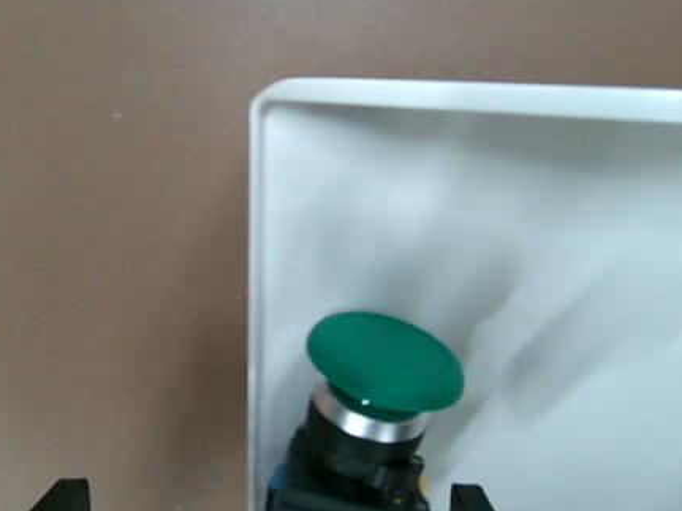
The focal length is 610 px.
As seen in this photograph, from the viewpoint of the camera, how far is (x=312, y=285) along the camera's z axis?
0.159 meters

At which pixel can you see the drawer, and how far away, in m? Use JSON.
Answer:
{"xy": [565, 242], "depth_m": 0.152}

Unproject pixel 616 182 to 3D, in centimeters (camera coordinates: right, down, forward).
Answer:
(6.4, -1.7, 14.5)

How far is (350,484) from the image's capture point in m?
0.154

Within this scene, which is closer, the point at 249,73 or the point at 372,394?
the point at 372,394

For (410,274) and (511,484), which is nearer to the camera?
(410,274)

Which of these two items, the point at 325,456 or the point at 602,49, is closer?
the point at 325,456

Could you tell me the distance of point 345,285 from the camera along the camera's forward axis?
159 mm

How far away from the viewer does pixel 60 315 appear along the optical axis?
0.812 feet

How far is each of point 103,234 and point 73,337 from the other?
0.157 ft

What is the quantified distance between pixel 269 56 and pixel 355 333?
0.116 m

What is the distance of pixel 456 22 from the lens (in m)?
0.216

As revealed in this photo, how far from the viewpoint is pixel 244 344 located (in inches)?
9.83

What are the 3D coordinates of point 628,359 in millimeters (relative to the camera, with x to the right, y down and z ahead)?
(75, 27, 161)

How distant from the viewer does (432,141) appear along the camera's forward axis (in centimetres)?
14.6

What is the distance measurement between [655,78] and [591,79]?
0.022 m

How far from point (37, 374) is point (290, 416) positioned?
0.471 feet

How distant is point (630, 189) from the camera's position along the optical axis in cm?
14.5

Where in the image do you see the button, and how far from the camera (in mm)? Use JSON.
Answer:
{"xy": [383, 361], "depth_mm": 148}
